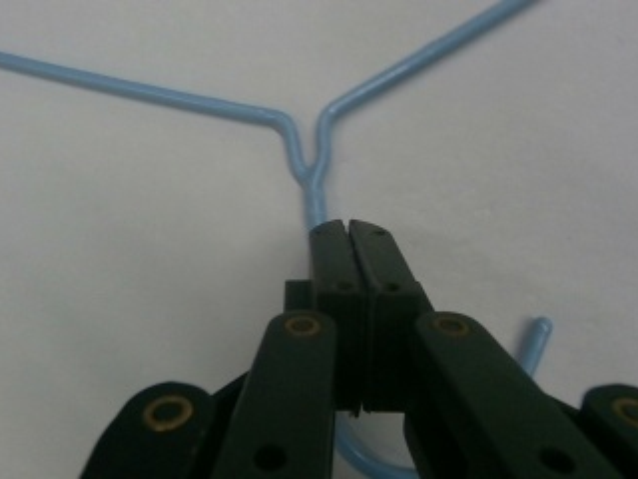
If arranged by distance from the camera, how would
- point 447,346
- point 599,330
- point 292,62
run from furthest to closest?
1. point 292,62
2. point 599,330
3. point 447,346

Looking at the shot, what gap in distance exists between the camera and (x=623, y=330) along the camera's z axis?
0.109 m

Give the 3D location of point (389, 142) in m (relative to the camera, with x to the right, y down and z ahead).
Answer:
(0.020, -0.028, 0.125)

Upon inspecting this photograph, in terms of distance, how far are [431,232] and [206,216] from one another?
0.064 metres

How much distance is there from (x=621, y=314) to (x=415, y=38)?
0.307ft

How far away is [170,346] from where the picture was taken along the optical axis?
0.119 m

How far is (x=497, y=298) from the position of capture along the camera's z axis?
0.114 metres

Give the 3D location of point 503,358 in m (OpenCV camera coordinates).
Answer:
(0.027, 0.017, 0.064)

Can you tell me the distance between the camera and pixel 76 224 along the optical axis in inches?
5.12

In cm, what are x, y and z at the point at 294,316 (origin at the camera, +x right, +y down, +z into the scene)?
(-0.4, 1.3, 7.4)

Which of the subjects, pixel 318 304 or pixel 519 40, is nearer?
pixel 318 304

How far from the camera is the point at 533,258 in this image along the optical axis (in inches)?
4.51

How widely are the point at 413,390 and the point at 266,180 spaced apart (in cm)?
7.4

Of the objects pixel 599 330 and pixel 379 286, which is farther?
pixel 599 330

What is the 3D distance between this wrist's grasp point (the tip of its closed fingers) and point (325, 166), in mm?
30

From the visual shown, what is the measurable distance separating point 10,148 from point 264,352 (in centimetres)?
12.7

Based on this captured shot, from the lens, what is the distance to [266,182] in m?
0.126

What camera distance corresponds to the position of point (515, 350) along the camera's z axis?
11.1 cm

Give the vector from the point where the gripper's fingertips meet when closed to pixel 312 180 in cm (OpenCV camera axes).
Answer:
(-0.8, -2.3, 1.2)

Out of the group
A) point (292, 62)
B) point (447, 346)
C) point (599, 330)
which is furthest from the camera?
point (292, 62)

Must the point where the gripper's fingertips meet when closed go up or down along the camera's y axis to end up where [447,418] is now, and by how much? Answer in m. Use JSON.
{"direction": "down", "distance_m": 0.018}

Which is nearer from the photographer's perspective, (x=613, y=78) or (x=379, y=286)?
(x=379, y=286)

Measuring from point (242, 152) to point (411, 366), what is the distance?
0.081 meters

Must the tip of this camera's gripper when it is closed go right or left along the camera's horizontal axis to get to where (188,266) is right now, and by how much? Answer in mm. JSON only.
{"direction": "left", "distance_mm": 43}

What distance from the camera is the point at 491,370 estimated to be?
0.201 feet

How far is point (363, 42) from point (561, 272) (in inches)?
3.37

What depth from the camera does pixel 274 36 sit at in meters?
0.135
